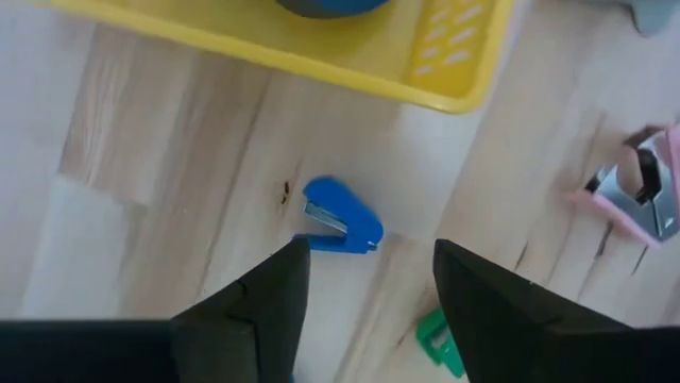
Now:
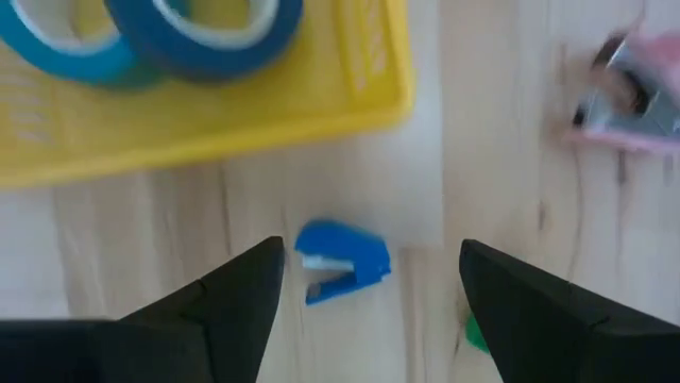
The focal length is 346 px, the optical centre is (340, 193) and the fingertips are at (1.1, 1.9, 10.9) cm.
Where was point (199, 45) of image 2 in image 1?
out of view
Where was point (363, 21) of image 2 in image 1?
[456, 15]
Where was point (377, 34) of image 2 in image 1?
[468, 31]
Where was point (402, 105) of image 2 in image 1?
[465, 100]
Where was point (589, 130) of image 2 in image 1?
[596, 197]
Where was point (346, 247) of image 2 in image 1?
[347, 211]
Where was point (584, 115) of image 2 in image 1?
[597, 185]
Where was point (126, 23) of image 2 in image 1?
out of view
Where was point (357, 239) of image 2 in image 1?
[359, 209]
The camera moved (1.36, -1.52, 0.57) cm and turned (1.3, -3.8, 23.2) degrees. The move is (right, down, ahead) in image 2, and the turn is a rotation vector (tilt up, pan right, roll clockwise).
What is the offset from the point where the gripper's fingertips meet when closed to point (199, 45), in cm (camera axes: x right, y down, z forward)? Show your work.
Match in image 1: out of view, so can't triangulate
Depth ~ 10.6 cm
Right of the camera = (x - centre x) * depth / focal length = (199 - 340) * 10.6 / 346 = -4.3 cm
Down from the camera = (y - centre y) * depth / focal length = (45 - 193) * 10.6 / 346 = -4.5 cm
From the fingertips = (right, down, depth) - fingertips = (-4.3, -4.5, 10.6) - (1.1, 1.9, 10.9) = (-5.4, -6.4, -0.3) cm
Would the fingertips close on that exact spot? no
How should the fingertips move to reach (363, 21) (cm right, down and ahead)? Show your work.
Match in image 1: (456, 15)
Lens distortion: small
Corrected for the turn = (456, 15) rotated by (-1.3, 3.8, -23.2) degrees = (401, -14)
Parallax in x = 401 - 363 = 38 px
Pixels from centre = 401 - 340 = 61 px
Depth = (focal length * move right - pixels from centre * move ahead) / parallax = (346 * 1.36 - 61 * 0.57) / 38 = (470.56 - 34.77) / 38 = 435.79 / 38 = 11.5 cm
Right of the camera = (x - centre x) * depth / focal length = (363 - 340) * 11.5 / 346 = 0.8 cm
Down from the camera = (y - centre y) * depth / focal length = (21 - 193) * 11.5 / 346 = -5.7 cm
From the fingertips = (right, down, depth) - fingertips = (0.8, -5.7, 11.5) - (1.1, 1.9, 10.9) = (-0.3, -7.6, 0.6) cm
Would the fingertips close on that exact spot? no
